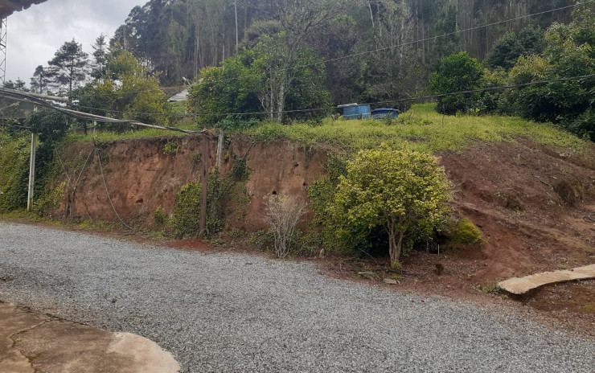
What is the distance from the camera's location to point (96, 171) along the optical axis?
20.3 meters

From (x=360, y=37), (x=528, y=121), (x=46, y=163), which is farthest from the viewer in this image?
(x=360, y=37)

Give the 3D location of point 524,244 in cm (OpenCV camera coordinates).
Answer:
(568, 146, 1024)

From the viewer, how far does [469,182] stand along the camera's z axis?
41.6 feet

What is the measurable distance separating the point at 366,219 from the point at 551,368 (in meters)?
5.10

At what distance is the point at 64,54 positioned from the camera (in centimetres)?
4097

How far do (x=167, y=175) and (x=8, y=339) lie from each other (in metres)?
12.7

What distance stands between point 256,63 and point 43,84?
1378 inches

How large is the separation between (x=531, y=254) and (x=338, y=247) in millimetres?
4906

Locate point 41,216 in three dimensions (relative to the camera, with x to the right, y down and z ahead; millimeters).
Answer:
(-12700, 1495, 20328)

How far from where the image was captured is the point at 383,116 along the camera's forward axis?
61.5 ft

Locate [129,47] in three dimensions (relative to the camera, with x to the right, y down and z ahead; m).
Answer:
(-20.39, -16.89, 49.62)

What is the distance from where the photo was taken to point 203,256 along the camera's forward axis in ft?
41.7

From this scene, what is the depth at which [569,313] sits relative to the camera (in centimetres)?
715

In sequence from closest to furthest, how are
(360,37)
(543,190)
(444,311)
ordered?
(444,311) < (543,190) < (360,37)

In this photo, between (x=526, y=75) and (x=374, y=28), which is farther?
(x=374, y=28)

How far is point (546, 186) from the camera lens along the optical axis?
42.7 ft

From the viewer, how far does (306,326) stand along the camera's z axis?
641cm

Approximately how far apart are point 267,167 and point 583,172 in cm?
1118

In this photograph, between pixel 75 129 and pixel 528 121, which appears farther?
pixel 75 129

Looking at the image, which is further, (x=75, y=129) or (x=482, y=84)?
(x=75, y=129)

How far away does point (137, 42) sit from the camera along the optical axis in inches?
2037

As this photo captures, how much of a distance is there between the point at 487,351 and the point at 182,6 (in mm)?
54111
